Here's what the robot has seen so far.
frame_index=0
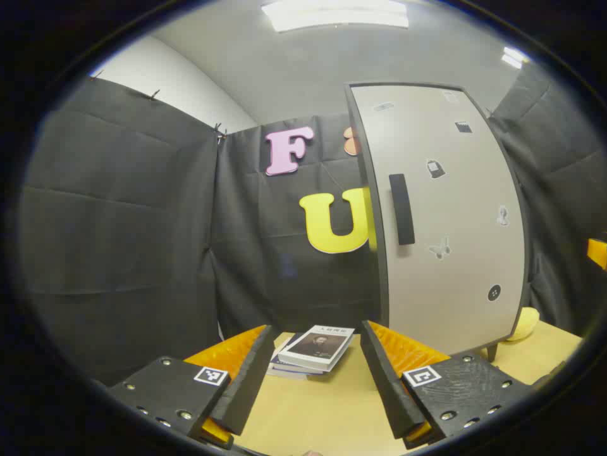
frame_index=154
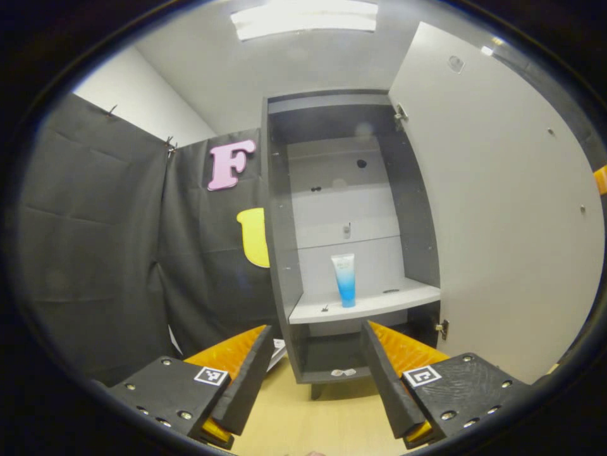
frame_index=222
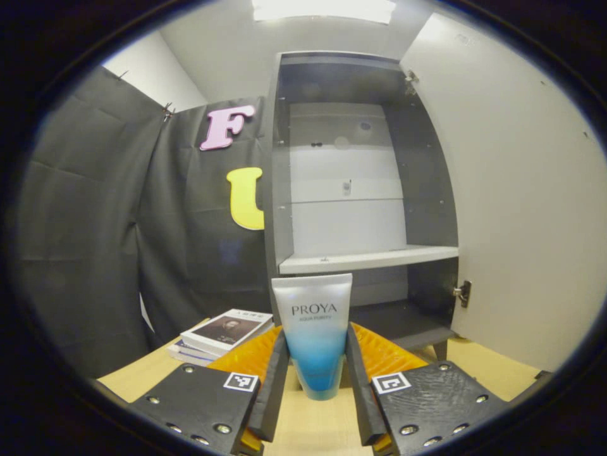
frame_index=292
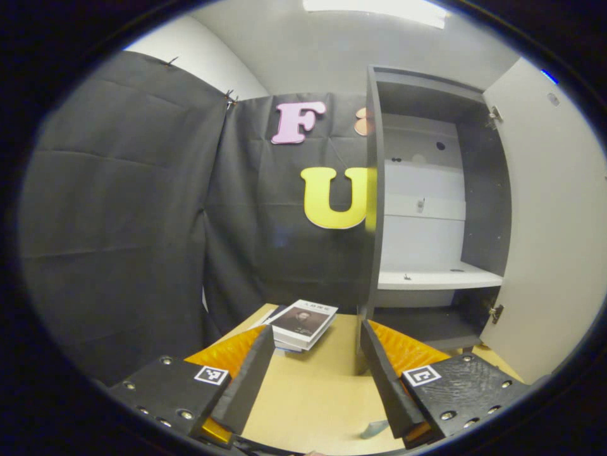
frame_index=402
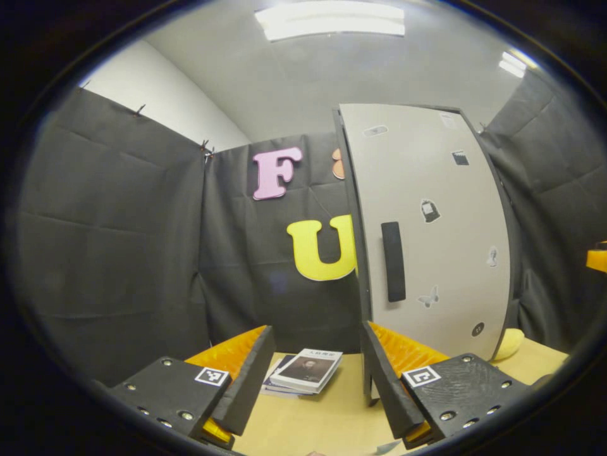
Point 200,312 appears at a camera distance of 90.5 cm.
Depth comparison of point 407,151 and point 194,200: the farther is point 194,200.
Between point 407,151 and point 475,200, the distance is 22.1 cm.
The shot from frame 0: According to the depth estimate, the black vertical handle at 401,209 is 36.1 cm from the camera.
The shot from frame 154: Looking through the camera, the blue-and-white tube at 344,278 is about 45.7 cm away.
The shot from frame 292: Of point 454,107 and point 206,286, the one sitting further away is point 206,286.
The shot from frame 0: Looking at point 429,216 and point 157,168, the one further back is point 157,168.
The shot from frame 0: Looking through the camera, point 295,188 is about 106.6 cm away.
